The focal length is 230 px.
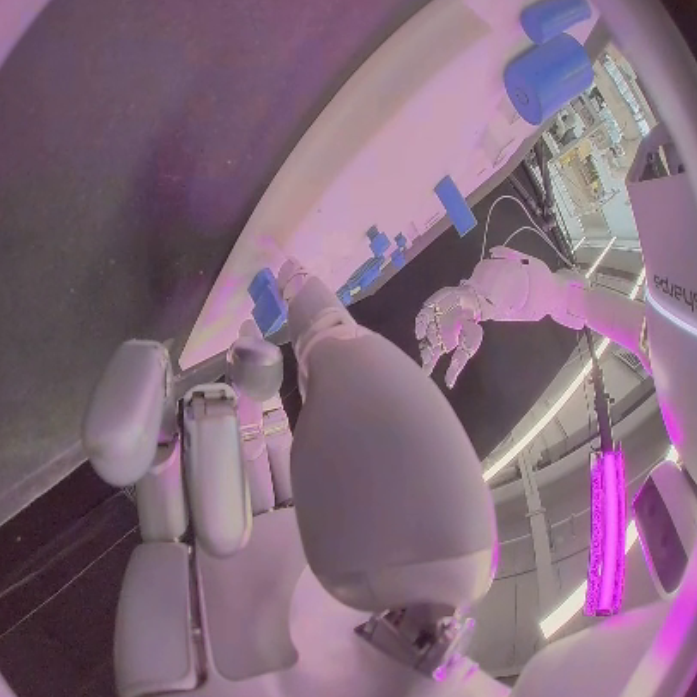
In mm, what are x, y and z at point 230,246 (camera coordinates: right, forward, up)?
(-53, 95, 39)

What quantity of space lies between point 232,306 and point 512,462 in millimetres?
2969

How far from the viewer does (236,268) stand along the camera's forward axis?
0.105 meters

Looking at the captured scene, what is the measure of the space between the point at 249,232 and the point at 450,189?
5.83 inches

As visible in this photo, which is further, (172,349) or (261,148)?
(172,349)

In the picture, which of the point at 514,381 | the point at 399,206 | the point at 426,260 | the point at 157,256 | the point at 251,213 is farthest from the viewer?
the point at 514,381

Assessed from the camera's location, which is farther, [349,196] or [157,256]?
[349,196]

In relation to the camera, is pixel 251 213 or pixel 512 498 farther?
pixel 512 498

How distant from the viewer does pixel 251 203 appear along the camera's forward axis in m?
0.083

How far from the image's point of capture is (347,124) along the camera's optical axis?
0.069 meters

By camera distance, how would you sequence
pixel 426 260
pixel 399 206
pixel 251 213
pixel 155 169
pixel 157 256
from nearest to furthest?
1. pixel 155 169
2. pixel 157 256
3. pixel 251 213
4. pixel 399 206
5. pixel 426 260

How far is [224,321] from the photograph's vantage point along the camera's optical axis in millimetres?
142

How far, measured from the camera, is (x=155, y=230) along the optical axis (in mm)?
56

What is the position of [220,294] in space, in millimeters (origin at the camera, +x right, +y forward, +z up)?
(-70, 114, 25)

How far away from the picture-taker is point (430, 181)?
14.2 cm

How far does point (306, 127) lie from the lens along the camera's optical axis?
69 mm

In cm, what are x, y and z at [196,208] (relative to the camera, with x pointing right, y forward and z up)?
(-5.1, 6.4, 4.0)

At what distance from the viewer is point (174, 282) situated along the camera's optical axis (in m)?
0.081

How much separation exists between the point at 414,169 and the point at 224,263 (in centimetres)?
10.9

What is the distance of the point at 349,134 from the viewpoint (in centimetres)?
7.1

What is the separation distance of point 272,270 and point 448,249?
0.890 m

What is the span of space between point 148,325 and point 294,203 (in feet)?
0.278
